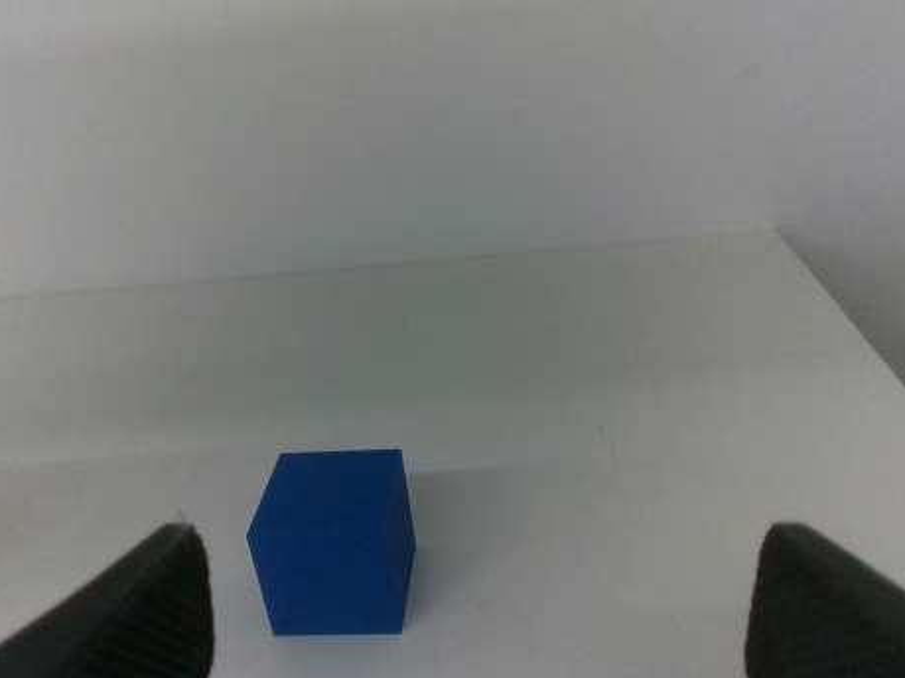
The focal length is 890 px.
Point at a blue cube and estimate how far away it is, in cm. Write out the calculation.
Position in the image: (330, 539)
Edge pixels: (331, 452), (331, 633)
Size in pixels = 633 − 452 = 181 px
Real size ≈ 6.7 cm
Depth = focal length × real size / size in pixels = 890 × 6.7 / 181 = 32.9 cm
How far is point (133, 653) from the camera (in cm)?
9.4
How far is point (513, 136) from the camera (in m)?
0.597
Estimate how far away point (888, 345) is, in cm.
67.1
